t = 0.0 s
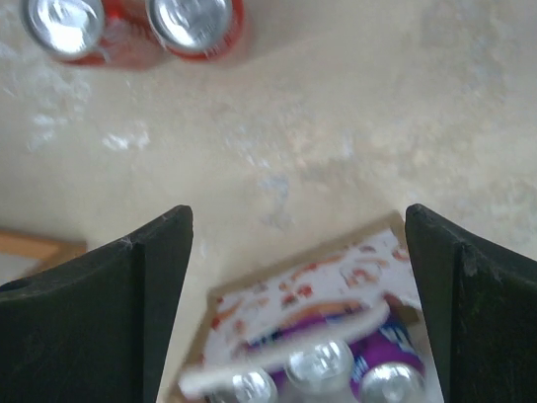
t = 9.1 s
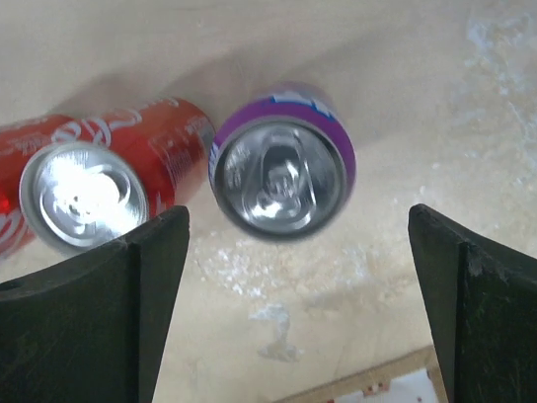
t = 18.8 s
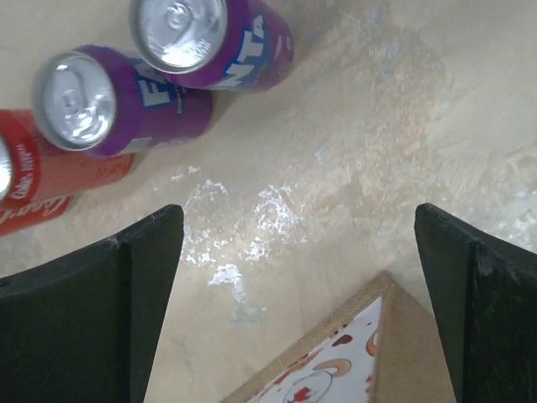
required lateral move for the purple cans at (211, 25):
Left
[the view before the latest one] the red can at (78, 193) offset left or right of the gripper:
9.0 cm to the left
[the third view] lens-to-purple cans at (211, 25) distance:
18.6 cm
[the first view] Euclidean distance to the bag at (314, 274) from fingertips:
20.1 cm
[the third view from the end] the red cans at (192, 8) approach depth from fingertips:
15.2 cm
